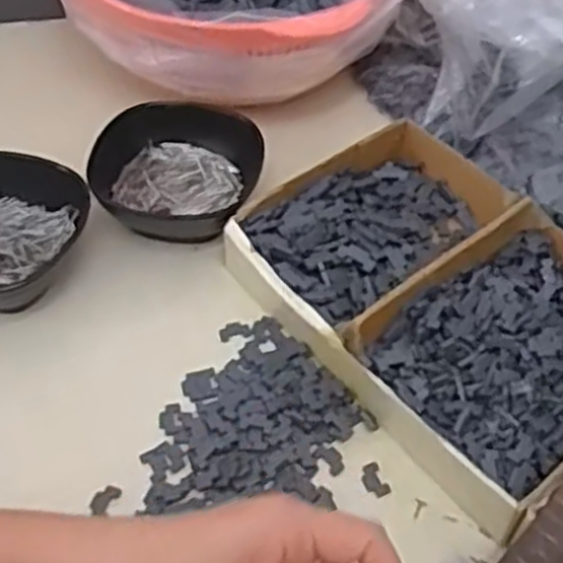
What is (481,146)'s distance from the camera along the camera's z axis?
0.56m

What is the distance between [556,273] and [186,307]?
23.0cm

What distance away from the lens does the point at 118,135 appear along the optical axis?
556 millimetres

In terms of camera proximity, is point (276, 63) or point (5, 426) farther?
point (276, 63)

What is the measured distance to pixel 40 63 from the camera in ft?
2.28

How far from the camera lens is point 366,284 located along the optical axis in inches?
19.70

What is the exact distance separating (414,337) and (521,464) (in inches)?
3.49

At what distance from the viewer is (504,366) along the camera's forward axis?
44.3cm

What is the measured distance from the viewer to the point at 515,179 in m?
0.53

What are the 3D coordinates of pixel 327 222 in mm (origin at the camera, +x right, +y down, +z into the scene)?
(30, -39, 520)

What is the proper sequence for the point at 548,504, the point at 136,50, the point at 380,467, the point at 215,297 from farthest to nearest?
the point at 136,50
the point at 215,297
the point at 380,467
the point at 548,504

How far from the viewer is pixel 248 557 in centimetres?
31.1

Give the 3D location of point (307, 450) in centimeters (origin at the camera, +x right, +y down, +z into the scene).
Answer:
(1.6, 9.0, 44.8)

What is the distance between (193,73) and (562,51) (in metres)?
0.25

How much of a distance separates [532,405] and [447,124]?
249 millimetres

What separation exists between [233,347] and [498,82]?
0.25m

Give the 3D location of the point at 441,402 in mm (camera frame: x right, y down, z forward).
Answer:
(88, 64, 439)

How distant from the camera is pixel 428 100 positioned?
1.991 feet

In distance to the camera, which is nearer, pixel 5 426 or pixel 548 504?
pixel 548 504

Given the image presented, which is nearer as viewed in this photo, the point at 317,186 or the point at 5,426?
the point at 5,426

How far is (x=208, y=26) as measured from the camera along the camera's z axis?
51.6 cm

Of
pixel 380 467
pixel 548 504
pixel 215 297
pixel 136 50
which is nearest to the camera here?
pixel 548 504

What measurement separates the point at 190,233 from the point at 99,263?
6.1cm
